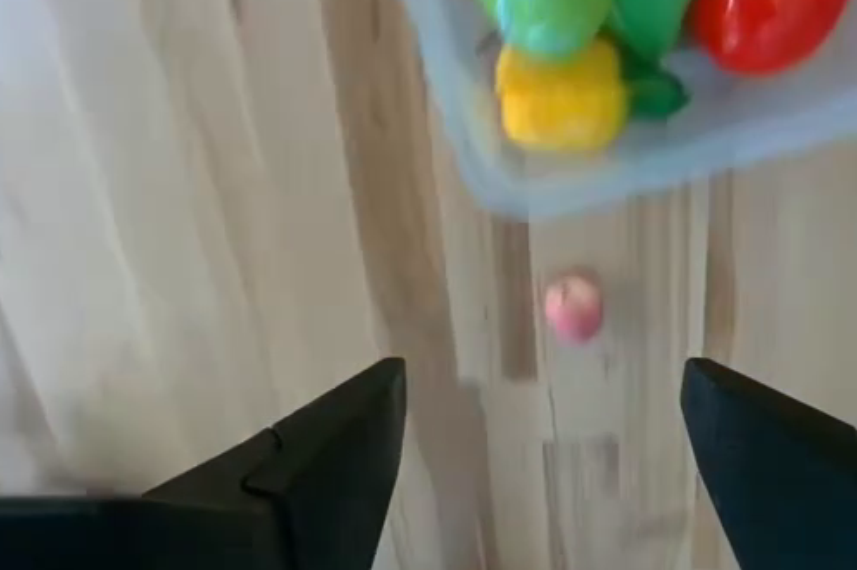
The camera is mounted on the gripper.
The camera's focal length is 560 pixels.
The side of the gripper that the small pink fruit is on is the right.
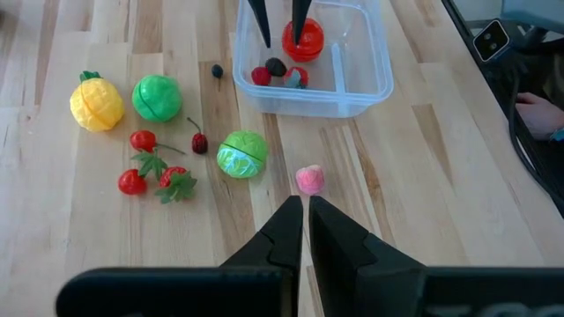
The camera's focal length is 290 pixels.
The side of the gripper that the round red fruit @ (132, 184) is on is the left.
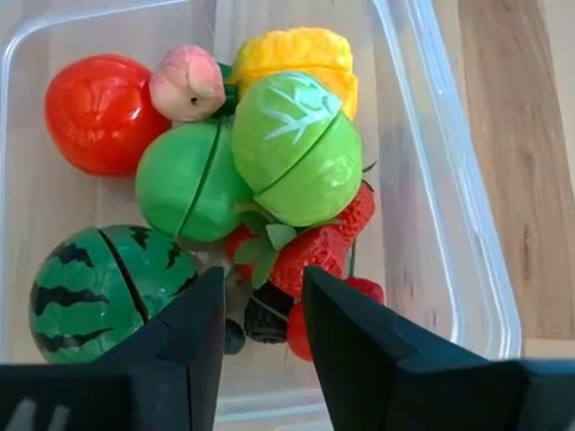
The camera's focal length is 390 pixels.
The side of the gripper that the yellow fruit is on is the right.
